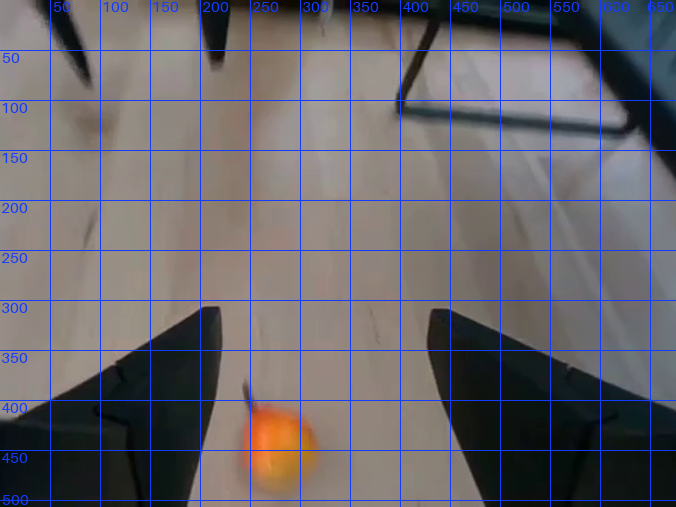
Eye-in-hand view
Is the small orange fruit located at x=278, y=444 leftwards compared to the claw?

yes

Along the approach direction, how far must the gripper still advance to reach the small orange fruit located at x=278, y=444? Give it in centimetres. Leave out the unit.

5.6

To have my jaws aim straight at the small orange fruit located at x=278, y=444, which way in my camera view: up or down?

down

